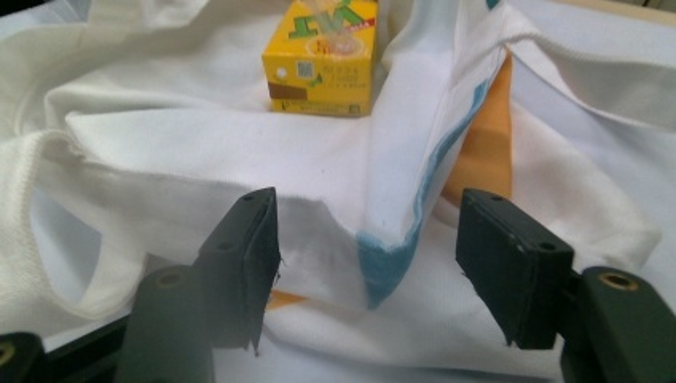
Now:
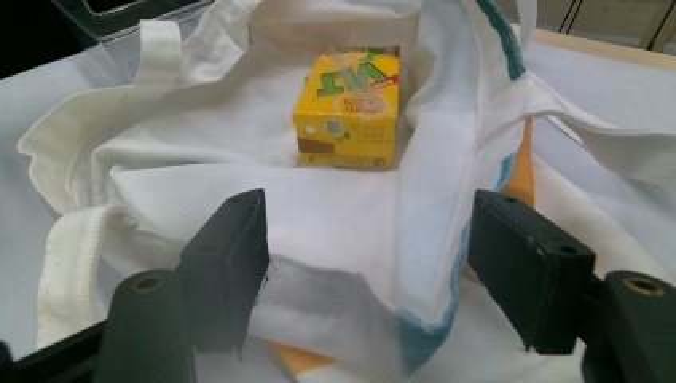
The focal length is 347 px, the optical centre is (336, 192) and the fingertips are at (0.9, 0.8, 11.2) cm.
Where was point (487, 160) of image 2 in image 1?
[460, 93]
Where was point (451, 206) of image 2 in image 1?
[423, 144]
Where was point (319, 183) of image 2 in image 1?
[290, 128]
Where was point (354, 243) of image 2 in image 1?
[324, 184]
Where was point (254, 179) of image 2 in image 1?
[222, 124]
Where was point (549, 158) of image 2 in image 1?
[527, 104]
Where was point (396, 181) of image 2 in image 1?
[369, 125]
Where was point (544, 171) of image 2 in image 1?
[522, 116]
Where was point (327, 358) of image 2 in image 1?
[294, 296]
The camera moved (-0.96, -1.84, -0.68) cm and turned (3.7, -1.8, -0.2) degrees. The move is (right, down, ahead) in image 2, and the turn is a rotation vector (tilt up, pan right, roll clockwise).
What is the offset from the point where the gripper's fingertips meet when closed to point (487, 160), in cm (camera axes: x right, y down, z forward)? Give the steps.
Match in image 1: (460, 93)
Lens distortion: small
Corrected for the turn = (460, 93) rotated by (-3.7, 1.8, 0.2) degrees = (471, 116)
Shift in y = 116 - 160 = -44 px
Pixels from centre = 116 - 192 = -76 px
Depth = (focal length * move down - pixels from centre * move ahead) / shift = (347 * (-1.84) - (-76) * (-0.68)) / (-44) = (-638.48 - 51.68) / (-44) = -690.16 / (-44) = 15.7 cm
Right of the camera = (x - centre x) * depth / focal length = (487 - 336) * 15.7 / 347 = 6.8 cm
Down from the camera = (y - centre y) * depth / focal length = (160 - 192) * 15.7 / 347 = -1.4 cm
From the fingertips = (right, down, depth) - fingertips = (6.8, -1.4, 15.7) - (0.9, 0.8, 11.2) = (5.9, -2.2, 4.5) cm
If I closed now, would that point be between the fingertips? no
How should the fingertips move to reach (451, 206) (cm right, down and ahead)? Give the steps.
Match in image 1: (423, 144)
Lens distortion: small
Corrected for the turn = (423, 144) rotated by (-3.7, 1.8, 0.2) degrees = (434, 167)
Shift in y = 167 - 206 = -39 px
Pixels from centre = 167 - 192 = -25 px
Depth = (focal length * move down - pixels from centre * move ahead) / shift = (347 * (-1.84) - (-25) * (-0.68)) / (-39) = (-638.48 - 17) / (-39) = -655.48 / (-39) = 16.8 cm
Right of the camera = (x - centre x) * depth / focal length = (451 - 336) * 16.8 / 347 = 5.6 cm
Down from the camera = (y - centre y) * depth / focal length = (206 - 192) * 16.8 / 347 = 0.7 cm
From the fingertips = (right, down, depth) - fingertips = (5.6, 0.7, 16.8) - (0.9, 0.8, 11.2) = (4.7, -0.1, 5.6) cm
If I closed now, would that point be between the fingertips? no
